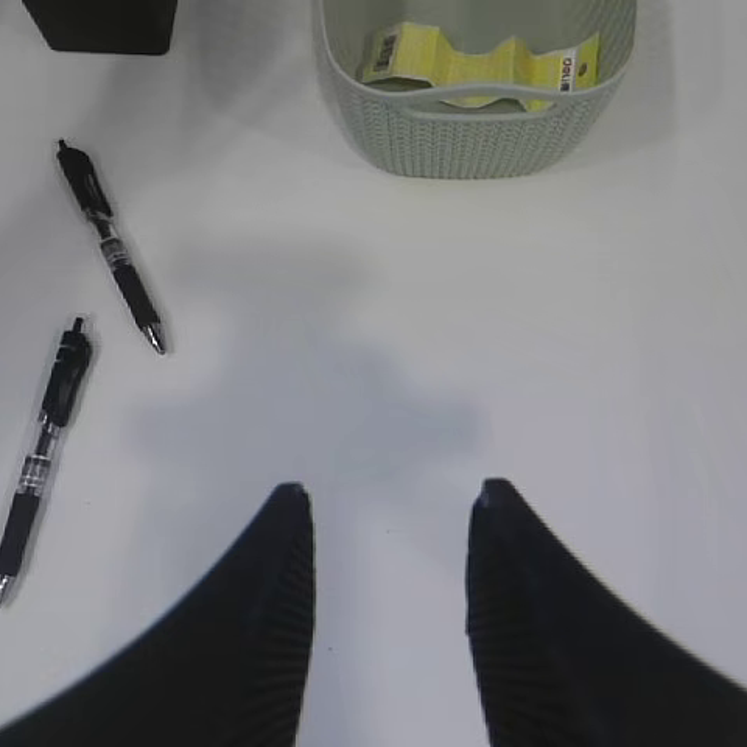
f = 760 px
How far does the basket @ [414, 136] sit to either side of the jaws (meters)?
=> Something like 0.02 m to the right.
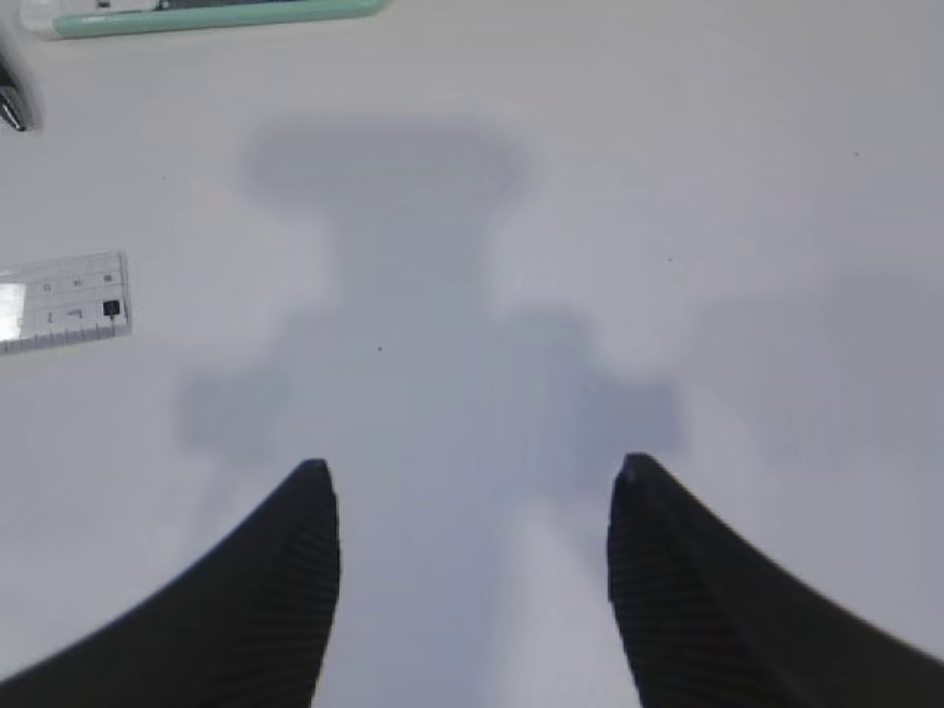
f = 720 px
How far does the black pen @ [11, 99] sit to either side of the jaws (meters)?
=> Something like 0.16 m to the left.
